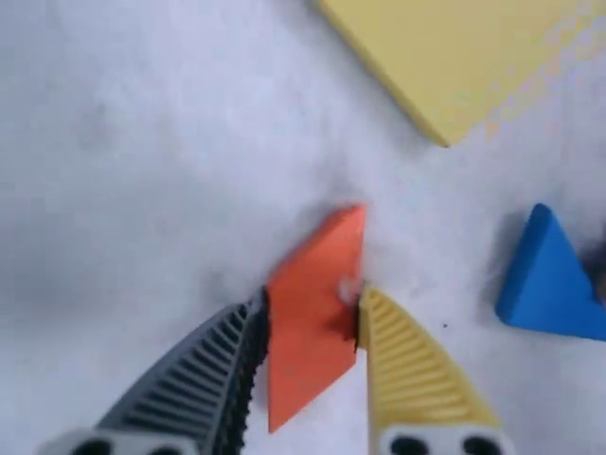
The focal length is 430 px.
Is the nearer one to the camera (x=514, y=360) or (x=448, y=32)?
(x=448, y=32)

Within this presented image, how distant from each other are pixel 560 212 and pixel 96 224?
0.115 metres

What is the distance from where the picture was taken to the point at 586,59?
92mm

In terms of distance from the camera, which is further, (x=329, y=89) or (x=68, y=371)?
(x=68, y=371)

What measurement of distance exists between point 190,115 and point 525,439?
137 millimetres

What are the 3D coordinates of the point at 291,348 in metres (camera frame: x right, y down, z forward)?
(-0.001, 0.034, 0.116)

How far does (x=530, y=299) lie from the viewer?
0.107m

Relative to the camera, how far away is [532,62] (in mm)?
86

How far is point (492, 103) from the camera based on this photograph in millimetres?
88

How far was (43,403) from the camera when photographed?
0.422 ft

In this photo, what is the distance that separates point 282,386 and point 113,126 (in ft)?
0.266

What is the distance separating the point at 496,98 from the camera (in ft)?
0.289

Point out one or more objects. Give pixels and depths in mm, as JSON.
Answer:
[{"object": "blue triangle", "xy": [549, 284], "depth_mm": 106}, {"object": "yellow triangle", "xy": [454, 58], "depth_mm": 86}]

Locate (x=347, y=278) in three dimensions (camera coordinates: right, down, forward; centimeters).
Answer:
(1.4, 1.4, 10.9)

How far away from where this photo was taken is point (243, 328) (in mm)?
108

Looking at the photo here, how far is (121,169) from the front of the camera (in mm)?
103
